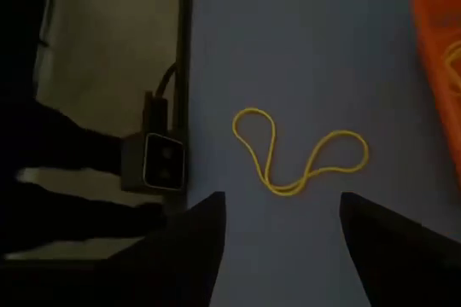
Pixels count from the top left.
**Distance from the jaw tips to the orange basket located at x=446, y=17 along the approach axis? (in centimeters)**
About 9.9 cm, forward only.

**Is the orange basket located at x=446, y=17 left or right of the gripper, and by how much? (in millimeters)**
Maybe 108 mm right.

